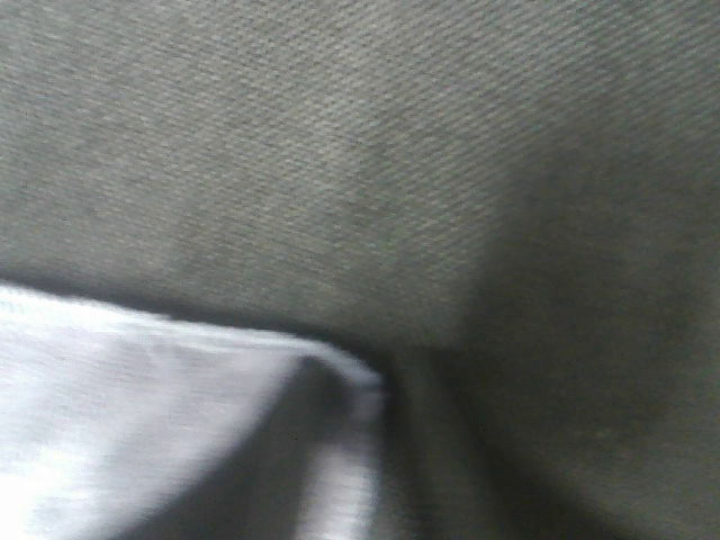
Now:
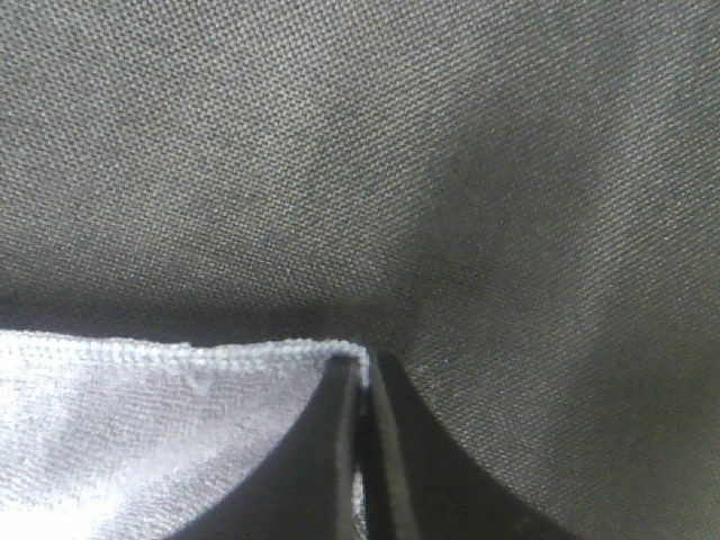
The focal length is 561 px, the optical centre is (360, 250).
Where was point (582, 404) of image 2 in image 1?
out of view
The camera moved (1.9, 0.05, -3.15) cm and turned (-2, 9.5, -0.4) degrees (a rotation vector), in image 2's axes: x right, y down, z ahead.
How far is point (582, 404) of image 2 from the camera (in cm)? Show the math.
In image 1: out of view, so can't triangulate
Depth by eye ≈ 17.8 cm
